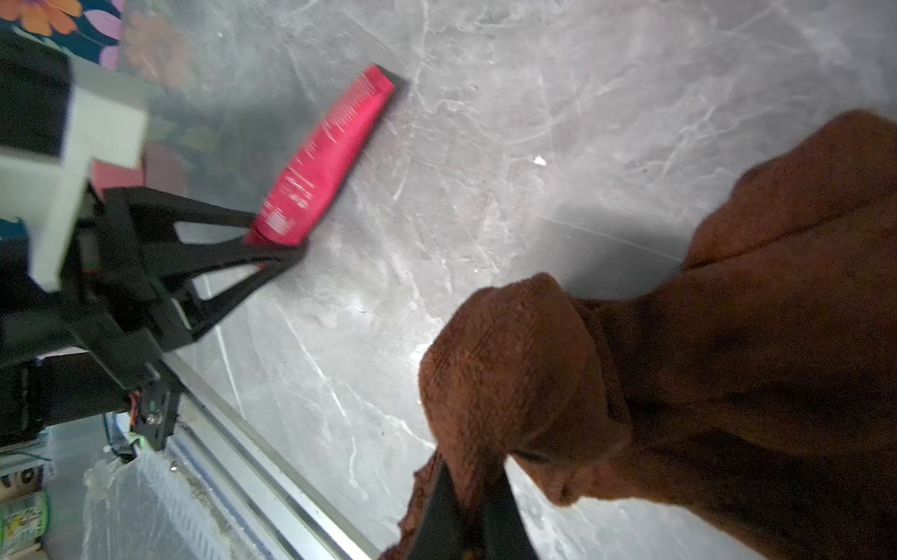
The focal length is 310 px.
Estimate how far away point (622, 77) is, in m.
0.14
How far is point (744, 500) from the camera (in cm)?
10.6
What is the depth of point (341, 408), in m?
0.21
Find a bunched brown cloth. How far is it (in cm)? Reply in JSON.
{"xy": [679, 338], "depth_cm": 10.6}
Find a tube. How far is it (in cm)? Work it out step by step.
Location: (325, 160)
Edge pixels: (273, 242), (380, 67)
Apparent span = √((380 − 273)² + (242 − 67)²) = 205 px
True span ≈ 13.0 cm
Depth = focal length × true span / apparent span = 310 × 13.0 / 205 = 19.7 cm
